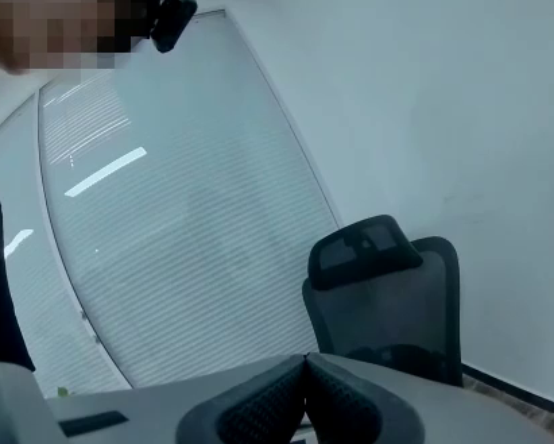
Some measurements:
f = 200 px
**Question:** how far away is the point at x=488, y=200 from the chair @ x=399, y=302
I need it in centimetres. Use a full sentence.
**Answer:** Measured in 3D, the distance from the chair @ x=399, y=302 to the point at x=488, y=200 is 44.2 centimeters.

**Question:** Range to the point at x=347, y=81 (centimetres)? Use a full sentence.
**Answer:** As far as I can tell, the point at x=347, y=81 is 81.1 centimeters from the camera.

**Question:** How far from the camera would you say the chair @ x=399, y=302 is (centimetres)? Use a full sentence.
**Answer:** Measured from the camera, the chair @ x=399, y=302 is 48.4 centimeters away.

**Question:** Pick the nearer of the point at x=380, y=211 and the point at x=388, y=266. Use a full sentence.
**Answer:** Looking at the point at x=380, y=211 and the point at x=388, y=266, the camera sits closer to the point at x=388, y=266.

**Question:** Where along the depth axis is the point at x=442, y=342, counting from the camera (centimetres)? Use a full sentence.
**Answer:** The camera sees the point at x=442, y=342 at a depth of 36.7 centimeters.

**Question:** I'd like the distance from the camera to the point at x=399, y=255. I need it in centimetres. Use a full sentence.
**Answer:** The point at x=399, y=255 appears at a camera distance of 48.5 centimeters.

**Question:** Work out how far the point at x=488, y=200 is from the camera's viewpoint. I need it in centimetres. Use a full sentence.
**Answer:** As far as I can tell, the point at x=488, y=200 is 44.0 centimeters from the camera.

